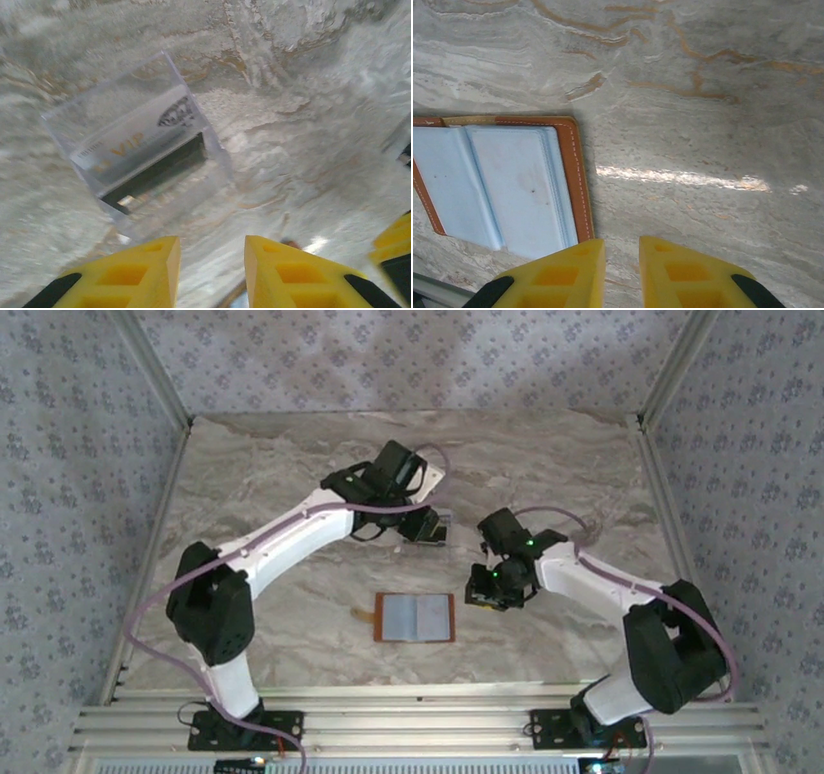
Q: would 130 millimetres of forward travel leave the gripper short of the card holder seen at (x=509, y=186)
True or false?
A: false
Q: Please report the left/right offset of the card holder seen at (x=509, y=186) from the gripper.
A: 69 millimetres to the left
